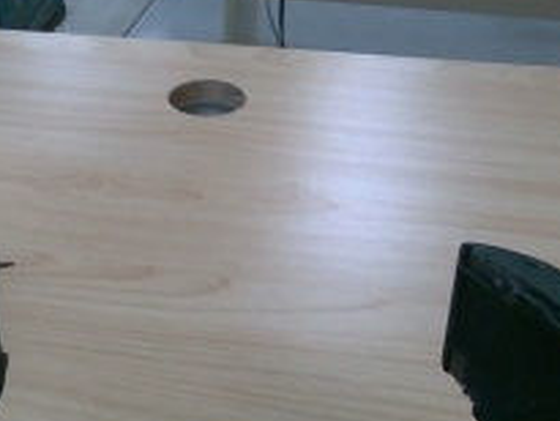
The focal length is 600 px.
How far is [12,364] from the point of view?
0.207 m

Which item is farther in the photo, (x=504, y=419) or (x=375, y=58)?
(x=375, y=58)

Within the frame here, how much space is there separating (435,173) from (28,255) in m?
0.214

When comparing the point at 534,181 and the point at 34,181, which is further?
the point at 534,181

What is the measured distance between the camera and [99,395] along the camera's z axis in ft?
0.664

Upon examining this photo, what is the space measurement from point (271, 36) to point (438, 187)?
4.343 ft

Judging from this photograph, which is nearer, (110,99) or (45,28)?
(110,99)

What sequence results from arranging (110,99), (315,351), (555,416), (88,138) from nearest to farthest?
(555,416) → (315,351) → (88,138) → (110,99)

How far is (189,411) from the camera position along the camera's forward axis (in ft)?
0.664

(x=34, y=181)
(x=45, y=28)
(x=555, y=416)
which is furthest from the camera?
(x=45, y=28)

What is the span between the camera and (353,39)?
7.125 feet

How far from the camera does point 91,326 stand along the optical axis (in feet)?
0.743

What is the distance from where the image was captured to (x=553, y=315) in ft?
0.256

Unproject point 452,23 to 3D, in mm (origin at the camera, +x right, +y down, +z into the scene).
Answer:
(612, -683, 2360)

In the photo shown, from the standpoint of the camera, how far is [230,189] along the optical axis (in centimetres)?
30.8

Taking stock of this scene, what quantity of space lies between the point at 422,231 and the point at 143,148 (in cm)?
15.3

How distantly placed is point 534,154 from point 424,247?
11.4cm

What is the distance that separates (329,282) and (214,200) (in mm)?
75

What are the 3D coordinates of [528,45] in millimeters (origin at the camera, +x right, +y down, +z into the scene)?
(827, -560, 2233)

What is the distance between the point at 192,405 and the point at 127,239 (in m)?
0.095

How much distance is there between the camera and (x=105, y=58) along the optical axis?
420mm

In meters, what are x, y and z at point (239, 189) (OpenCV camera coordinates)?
(-0.022, -0.010, 0.309)

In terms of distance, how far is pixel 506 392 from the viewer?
0.279 feet
